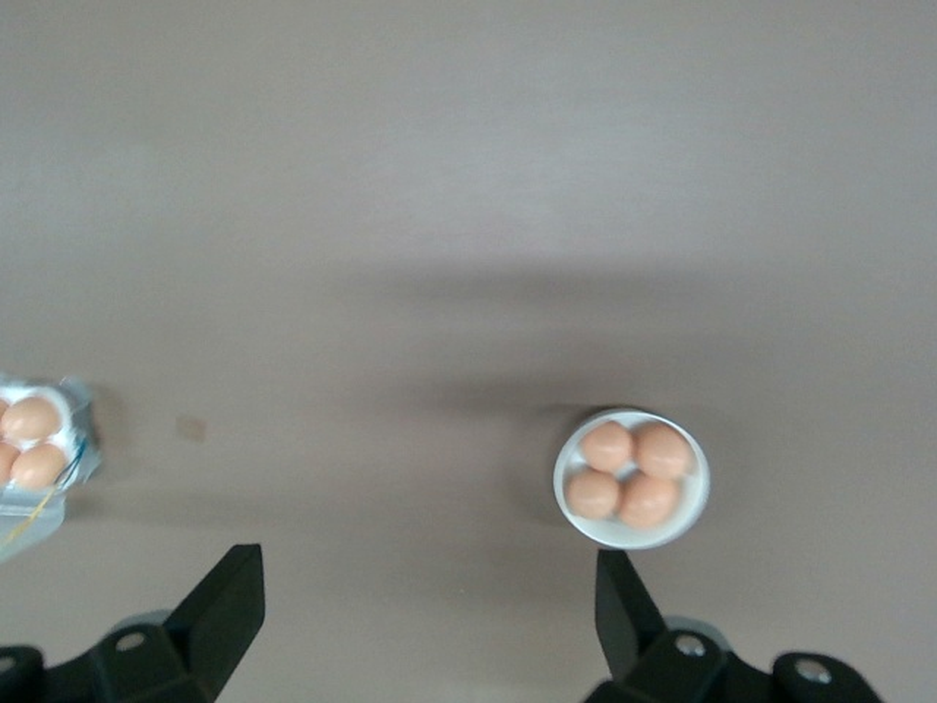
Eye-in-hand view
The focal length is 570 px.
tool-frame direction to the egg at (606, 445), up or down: down
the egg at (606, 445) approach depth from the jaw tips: 28 centimeters
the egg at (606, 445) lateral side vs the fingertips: right
